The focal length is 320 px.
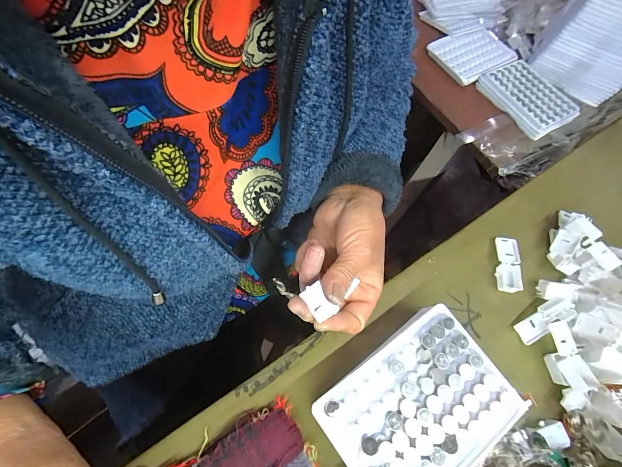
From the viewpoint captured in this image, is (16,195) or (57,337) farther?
(57,337)

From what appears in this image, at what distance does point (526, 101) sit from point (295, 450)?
541mm

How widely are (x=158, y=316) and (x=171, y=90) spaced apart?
9.09 inches

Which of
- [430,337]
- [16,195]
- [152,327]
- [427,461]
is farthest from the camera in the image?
[152,327]

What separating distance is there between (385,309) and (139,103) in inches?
9.60

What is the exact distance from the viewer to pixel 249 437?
0.221 meters

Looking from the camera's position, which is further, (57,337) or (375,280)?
(57,337)

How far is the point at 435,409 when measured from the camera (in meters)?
0.225

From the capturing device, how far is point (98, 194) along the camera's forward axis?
17.9 centimetres

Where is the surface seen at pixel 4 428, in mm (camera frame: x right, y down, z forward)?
(-175, 111, 182)

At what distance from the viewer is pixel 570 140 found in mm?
460

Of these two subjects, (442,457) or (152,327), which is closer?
(442,457)

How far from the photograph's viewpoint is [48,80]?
121mm

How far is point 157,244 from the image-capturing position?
203 millimetres

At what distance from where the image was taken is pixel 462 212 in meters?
1.088

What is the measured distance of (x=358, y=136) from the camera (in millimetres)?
311

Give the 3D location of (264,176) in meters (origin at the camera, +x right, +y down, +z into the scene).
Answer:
(-0.038, -0.047, 0.264)

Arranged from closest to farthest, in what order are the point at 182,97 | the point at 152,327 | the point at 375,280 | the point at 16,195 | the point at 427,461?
the point at 16,195 < the point at 182,97 < the point at 427,461 < the point at 375,280 < the point at 152,327

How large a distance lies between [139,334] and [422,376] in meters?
0.270

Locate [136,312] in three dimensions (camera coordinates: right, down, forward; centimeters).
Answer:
(-17.8, 8.0, 32.5)

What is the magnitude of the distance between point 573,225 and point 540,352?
0.433 feet

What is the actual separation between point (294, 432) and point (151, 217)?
0.177 meters

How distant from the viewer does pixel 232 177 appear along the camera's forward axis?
247 millimetres
